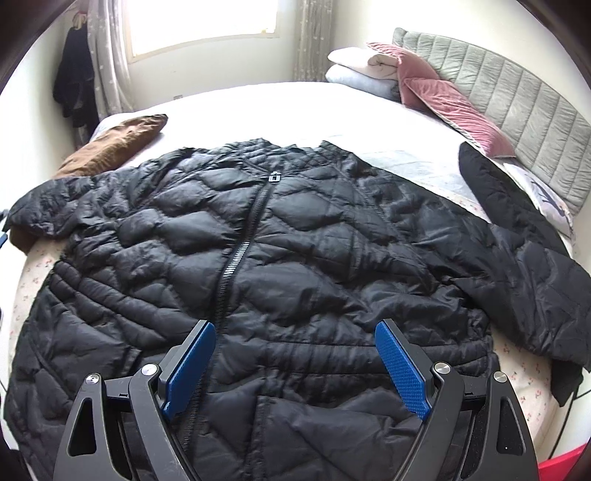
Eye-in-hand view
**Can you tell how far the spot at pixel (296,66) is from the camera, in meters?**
Its depth is about 1.663 meters.

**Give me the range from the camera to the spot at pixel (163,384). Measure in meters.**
About 0.060 meters from the camera.

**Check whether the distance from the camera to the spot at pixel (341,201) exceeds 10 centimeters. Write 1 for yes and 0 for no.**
1

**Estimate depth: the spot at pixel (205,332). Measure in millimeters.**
Roughly 99 millimeters.

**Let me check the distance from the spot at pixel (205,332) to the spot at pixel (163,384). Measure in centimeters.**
I'd say 4.0 centimeters.

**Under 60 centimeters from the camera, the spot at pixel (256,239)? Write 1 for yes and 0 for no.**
1

